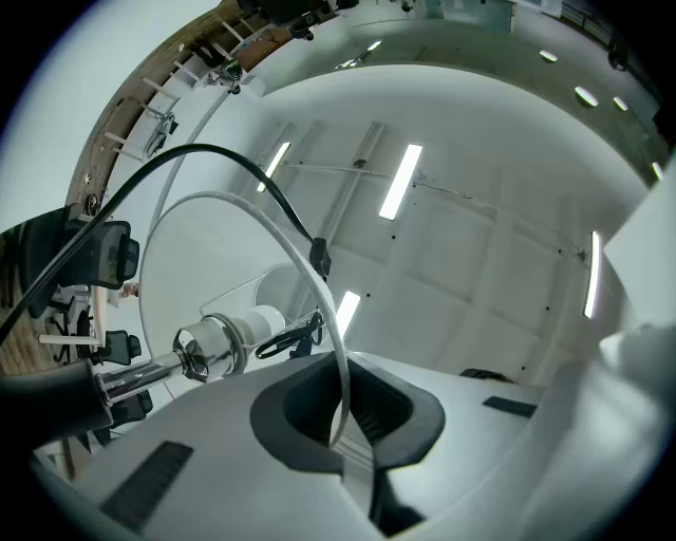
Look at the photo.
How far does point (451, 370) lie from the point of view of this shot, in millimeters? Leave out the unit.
2082
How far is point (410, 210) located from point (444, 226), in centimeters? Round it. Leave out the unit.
63
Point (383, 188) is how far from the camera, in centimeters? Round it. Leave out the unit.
268
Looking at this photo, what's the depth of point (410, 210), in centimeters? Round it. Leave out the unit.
252
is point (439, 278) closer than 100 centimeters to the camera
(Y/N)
N
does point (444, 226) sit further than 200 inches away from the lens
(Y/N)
N
